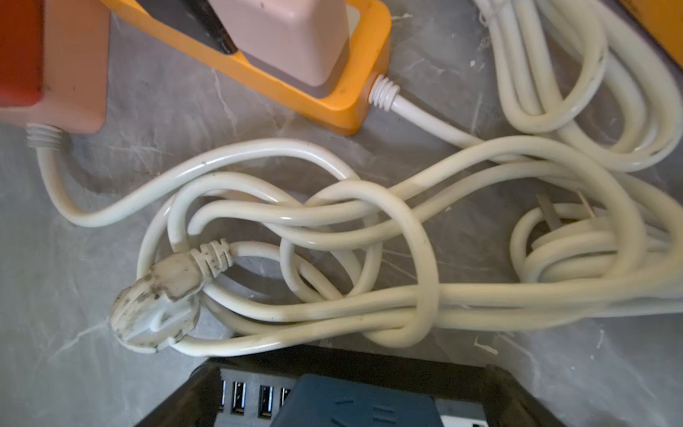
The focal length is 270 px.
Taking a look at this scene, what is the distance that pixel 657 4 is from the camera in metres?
0.132

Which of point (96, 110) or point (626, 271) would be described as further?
point (96, 110)

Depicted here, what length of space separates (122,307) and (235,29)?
11.1 cm

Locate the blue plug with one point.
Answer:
(352, 423)

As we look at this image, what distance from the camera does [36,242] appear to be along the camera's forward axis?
166mm

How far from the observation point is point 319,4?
7.9 cm

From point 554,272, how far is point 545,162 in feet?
0.147

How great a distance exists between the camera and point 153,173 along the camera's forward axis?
16.1 centimetres

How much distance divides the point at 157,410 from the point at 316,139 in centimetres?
12.5

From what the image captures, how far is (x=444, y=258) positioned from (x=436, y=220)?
0.76 inches

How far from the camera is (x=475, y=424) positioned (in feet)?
0.346

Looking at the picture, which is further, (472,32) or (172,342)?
(472,32)

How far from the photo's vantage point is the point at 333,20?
9.1cm

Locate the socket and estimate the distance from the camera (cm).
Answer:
[241, 402], 11.4 cm

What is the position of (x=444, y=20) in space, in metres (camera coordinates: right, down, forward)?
(0.055, -0.096, 0.151)

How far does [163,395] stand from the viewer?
0.506 ft

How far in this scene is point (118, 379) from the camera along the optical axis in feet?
0.516

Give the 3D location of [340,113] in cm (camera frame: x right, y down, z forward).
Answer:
(0.0, -4.1, 12.4)

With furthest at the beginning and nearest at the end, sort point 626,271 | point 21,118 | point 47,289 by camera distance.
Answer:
point 47,289 > point 21,118 > point 626,271
